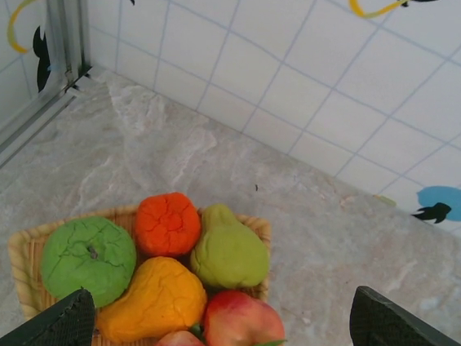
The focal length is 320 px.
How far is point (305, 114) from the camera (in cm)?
41.6
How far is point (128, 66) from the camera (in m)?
0.447
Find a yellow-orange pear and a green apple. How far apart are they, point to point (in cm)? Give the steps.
Yellow-orange pear: pixel (152, 299), depth ≈ 23.7 cm
Green apple: pixel (90, 259), depth ≈ 22.8 cm
Gap in the image plane ≈ 5.3 cm
Depth gap = 23.7 − 22.8 = 0.9 cm
Straight-line distance = √(gap in the image plane² + depth gap²) = √(5.3² + 0.9²) = 5.4 cm
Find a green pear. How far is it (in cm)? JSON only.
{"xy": [229, 253], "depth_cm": 25.7}
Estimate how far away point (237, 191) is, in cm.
39.3
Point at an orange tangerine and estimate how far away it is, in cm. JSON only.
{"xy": [168, 224], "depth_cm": 27.6}
